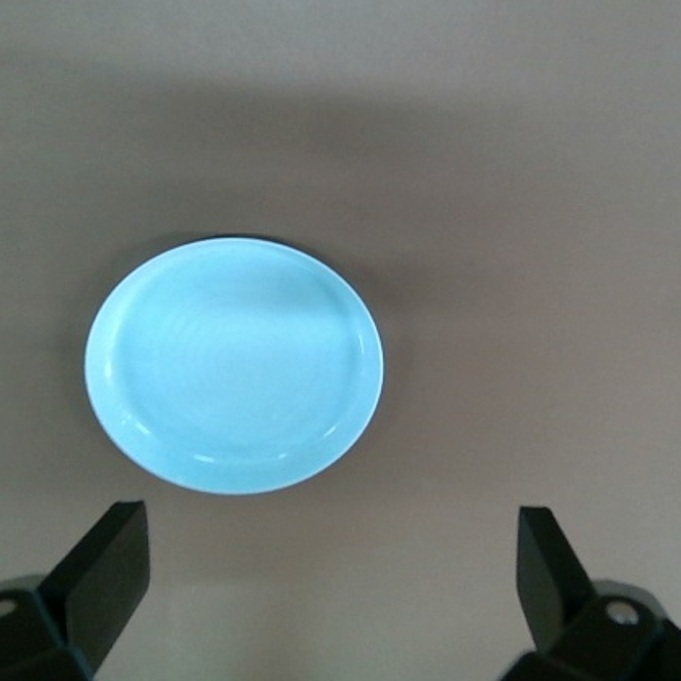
Question: Find the true width of the plate.
A. 10.7 centimetres B. 6.1 centimetres C. 18.9 centimetres
Answer: C.

Question: depth of the plate
A. 41.9 centimetres B. 90.4 centimetres C. 420.2 centimetres D. 194.9 centimetres
Answer: A.

